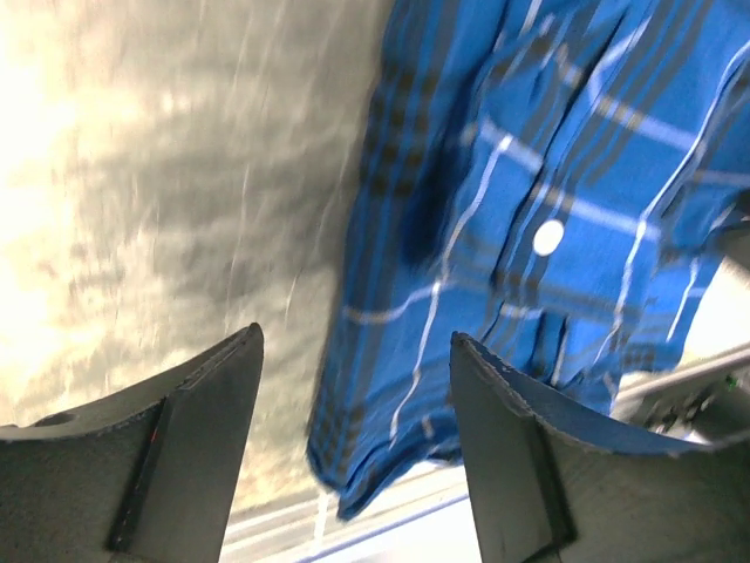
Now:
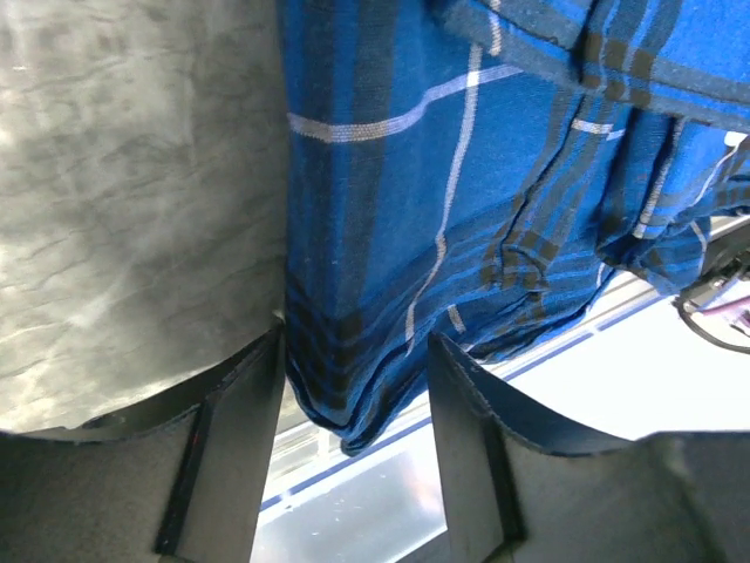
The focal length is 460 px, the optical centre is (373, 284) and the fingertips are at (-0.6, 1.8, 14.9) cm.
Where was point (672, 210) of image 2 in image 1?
[575, 365]
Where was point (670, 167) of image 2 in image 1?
[567, 338]
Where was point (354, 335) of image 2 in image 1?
[359, 421]
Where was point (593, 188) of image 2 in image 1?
[521, 346]
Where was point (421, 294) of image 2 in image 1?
[403, 405]
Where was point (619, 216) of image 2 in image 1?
[543, 365]
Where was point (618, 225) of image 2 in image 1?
[543, 371]
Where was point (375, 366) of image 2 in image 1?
[368, 450]
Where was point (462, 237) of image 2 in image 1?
[431, 371]
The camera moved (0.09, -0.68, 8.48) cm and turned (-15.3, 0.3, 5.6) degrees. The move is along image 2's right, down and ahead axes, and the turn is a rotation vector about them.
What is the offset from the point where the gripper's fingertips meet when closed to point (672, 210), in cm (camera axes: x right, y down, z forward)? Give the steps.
Match in image 1: (575, 365)
Lens distortion: small
Corrected for the turn = (575, 365) rotated by (15.3, -0.3, -5.6) degrees = (572, 222)
Disparity in x = 572 - 672 = -100 px
Pixels from centre = 572 - 373 = 199 px
Depth = (focal length × move right - pixels from centre × move ahead) / disparity = (460 × 0.09 - 199 × 8.48) / (-100) = (41.4 - 1687.52) / (-100) = -1646.12 / (-100) = 16.5 cm
Right of the camera ≈ 10.9 cm
Down from the camera ≈ -2.7 cm
Offset = (right, down, depth) - fingertips = (10.9, -2.7, 16.5) - (-0.6, 1.8, 14.9) = (11.5, -4.5, 1.6) cm
If I closed now, would that point be between the fingertips? no
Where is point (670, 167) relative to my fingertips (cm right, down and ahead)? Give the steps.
Match in image 1: (567, 338)
Lens distortion: small
Corrected for the turn = (567, 338) rotated by (15.3, -0.3, -5.6) degrees = (564, 195)
Disparity in x = 564 - 670 = -106 px
Pixels from centre = 564 - 373 = 191 px
Depth = (focal length × move right - pixels from centre × move ahead) / disparity = (460 × 0.09 - 191 × 8.48) / (-106) = (41.4 - 1619.68) / (-106) = -1578.28 / (-106) = 14.9 cm
Right of the camera ≈ 9.8 cm
Down from the camera ≈ -3.9 cm
Offset = (right, down, depth) - fingertips = (9.8, -3.9, 14.9) - (-0.6, 1.8, 14.9) = (10.4, -5.7, 0.0) cm
If I closed now, would that point be between the fingertips? no
